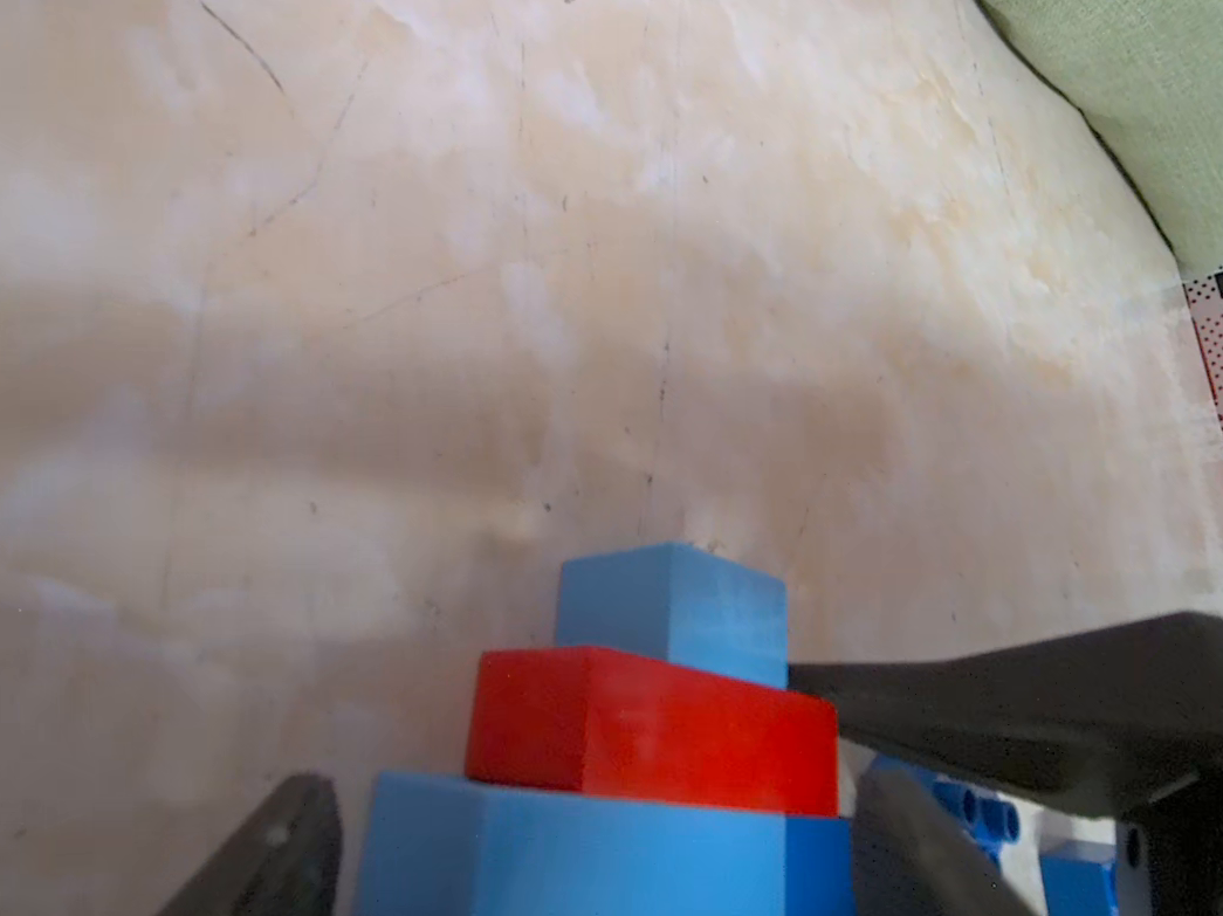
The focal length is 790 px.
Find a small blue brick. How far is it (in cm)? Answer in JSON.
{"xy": [671, 603], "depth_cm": 13.4}
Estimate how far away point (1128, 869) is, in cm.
16.5
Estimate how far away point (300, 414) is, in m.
0.130
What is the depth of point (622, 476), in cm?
17.4
